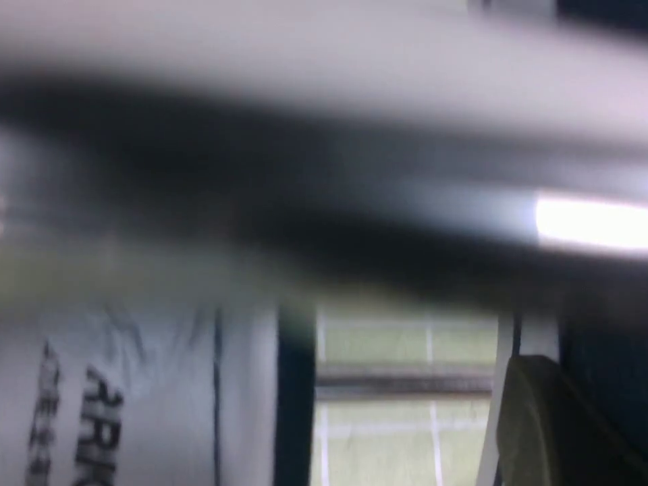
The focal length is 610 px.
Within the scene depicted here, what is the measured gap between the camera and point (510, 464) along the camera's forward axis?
110mm

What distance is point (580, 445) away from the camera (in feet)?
0.288

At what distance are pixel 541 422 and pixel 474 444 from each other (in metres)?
0.180

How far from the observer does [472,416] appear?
0.265m

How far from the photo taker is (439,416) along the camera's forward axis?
260mm

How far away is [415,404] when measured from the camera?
25.8 cm

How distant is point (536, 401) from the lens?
0.323ft

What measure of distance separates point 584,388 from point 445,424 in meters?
0.165

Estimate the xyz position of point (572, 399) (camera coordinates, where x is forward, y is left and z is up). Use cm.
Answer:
(9.8, -4.0, -2.5)

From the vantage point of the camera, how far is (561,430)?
0.299 feet

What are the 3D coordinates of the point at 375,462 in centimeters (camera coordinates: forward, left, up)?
(24.4, -2.1, -8.8)

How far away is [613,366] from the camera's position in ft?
0.337

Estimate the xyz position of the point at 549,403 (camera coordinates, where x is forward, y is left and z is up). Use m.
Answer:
(0.097, -0.036, -0.025)

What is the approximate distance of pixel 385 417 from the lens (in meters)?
0.251
